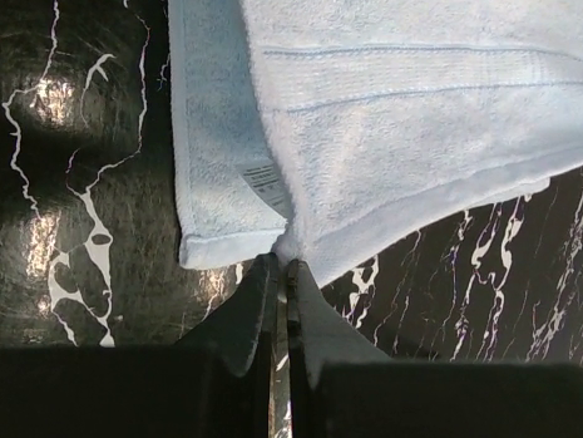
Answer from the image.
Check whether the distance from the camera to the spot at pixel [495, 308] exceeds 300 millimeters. yes
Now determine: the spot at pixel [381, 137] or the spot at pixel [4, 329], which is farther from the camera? the spot at pixel [381, 137]
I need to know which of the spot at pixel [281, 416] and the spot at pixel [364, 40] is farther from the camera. the spot at pixel [364, 40]
